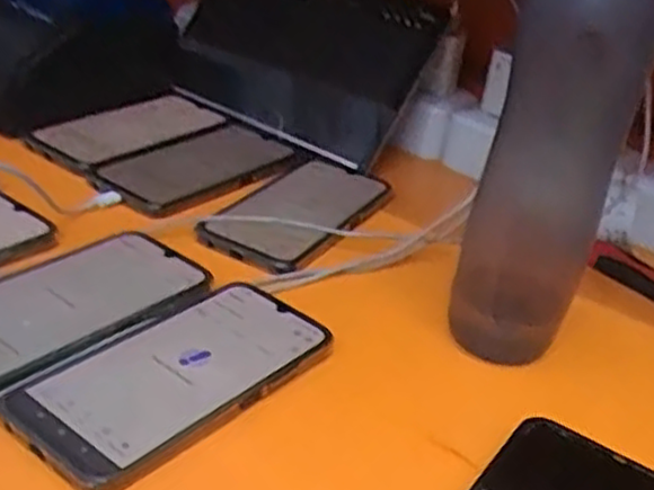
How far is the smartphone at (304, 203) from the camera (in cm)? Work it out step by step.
Opposite edges: (196, 231), (389, 188)
Real span across the view: about 14.6 cm
Span in the image = sqrt((389 - 196)^2 + (231 - 188)^2) = 198 px
Focal length: about 800 px
Distance = focal length * real span / span in the image = 800 * 14.6 / 198 = 59.0 cm
